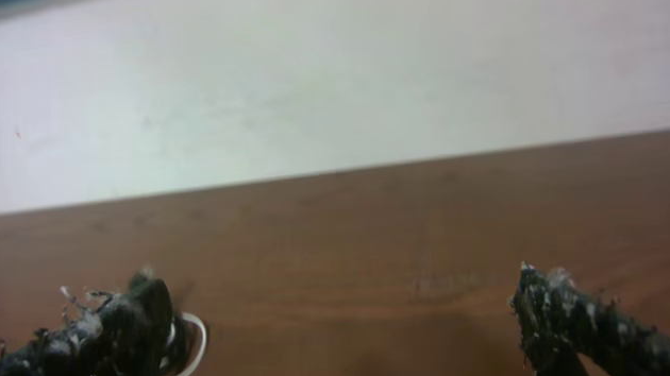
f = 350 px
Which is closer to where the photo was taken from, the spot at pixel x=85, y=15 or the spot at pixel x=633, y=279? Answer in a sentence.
The spot at pixel x=633, y=279 is closest.
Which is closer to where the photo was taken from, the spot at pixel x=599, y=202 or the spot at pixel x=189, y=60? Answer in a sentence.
The spot at pixel x=599, y=202 is closest.
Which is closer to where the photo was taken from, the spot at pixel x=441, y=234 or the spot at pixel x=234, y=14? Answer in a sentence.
The spot at pixel x=441, y=234 is closest.
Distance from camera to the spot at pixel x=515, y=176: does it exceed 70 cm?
no
